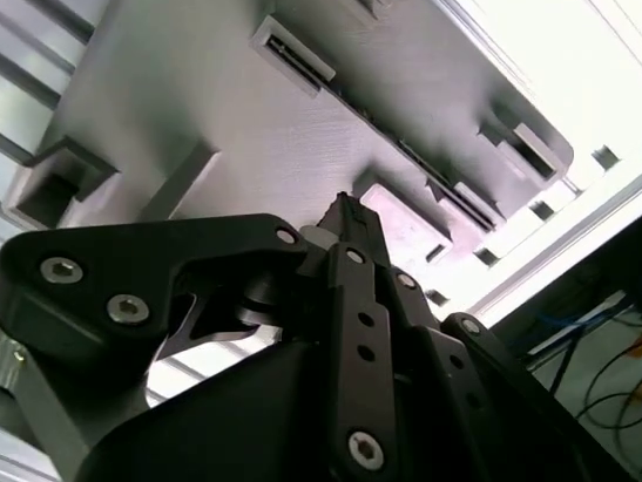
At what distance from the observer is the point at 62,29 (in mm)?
217

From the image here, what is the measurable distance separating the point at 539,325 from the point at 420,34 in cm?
118.3

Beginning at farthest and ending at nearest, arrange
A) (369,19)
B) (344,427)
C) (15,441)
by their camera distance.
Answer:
(15,441), (369,19), (344,427)

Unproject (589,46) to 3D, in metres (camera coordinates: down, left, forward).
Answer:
(-0.088, -0.122, 0.212)

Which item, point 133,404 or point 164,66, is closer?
point 133,404

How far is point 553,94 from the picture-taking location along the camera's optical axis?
8.78 inches

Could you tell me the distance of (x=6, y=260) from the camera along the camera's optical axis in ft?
0.238

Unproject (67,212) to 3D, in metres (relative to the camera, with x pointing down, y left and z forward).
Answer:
(-0.013, 0.118, 0.215)

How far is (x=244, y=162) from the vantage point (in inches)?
9.44

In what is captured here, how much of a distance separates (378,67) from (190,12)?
3.43 inches

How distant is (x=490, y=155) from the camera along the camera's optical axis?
23.5 centimetres

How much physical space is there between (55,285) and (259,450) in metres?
0.041

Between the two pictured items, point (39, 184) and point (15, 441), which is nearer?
point (39, 184)

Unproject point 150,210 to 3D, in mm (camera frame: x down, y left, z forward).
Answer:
(-11, 63, 173)

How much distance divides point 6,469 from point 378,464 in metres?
0.469

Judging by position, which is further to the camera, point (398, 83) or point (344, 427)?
point (398, 83)

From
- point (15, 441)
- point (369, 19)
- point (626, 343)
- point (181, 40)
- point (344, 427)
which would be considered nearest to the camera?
point (344, 427)

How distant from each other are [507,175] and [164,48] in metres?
0.178

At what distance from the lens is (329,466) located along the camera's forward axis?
0.061 m

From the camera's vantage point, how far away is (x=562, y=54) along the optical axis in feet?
0.702

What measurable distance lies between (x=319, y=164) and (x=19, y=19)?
15.6cm

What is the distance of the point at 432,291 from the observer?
0.948 feet

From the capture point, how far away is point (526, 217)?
0.845ft
